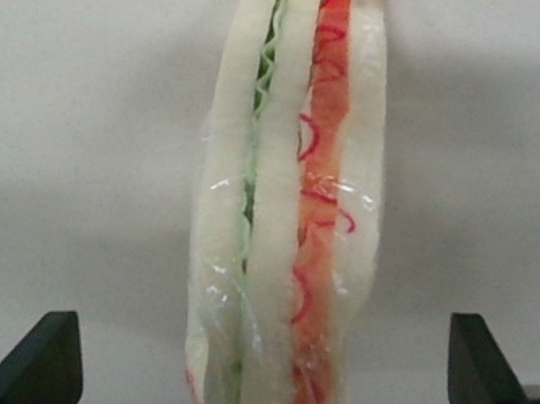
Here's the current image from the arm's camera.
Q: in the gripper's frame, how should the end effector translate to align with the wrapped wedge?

Right: 0.5 cm, up: 2.2 cm.

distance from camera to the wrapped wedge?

14.9 cm.

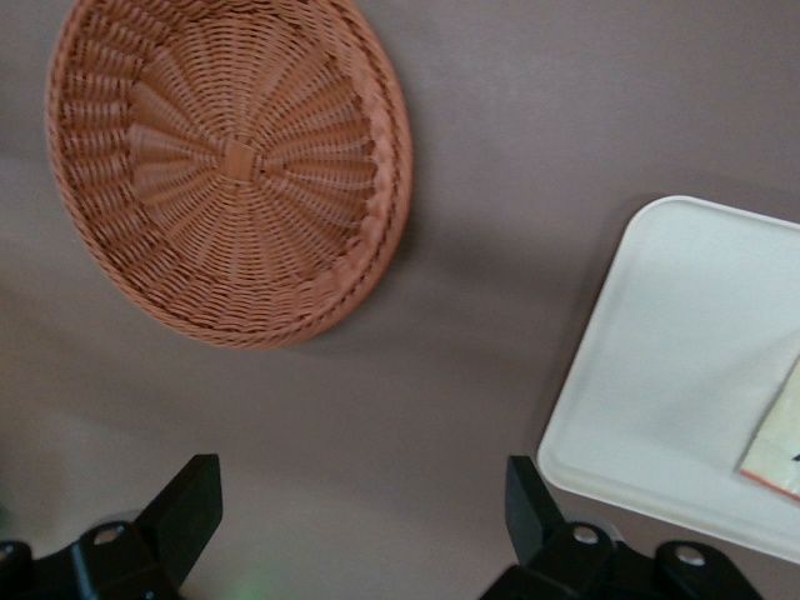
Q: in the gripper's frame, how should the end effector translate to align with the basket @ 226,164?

Left: 13.3 cm, up: 12.9 cm.

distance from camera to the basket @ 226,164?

40.0 cm.

